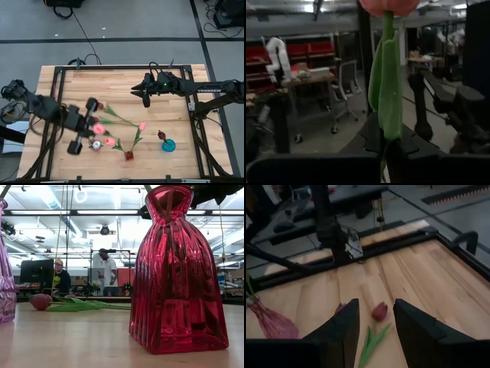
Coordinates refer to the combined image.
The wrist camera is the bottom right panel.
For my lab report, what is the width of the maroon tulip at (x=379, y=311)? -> 45 millimeters
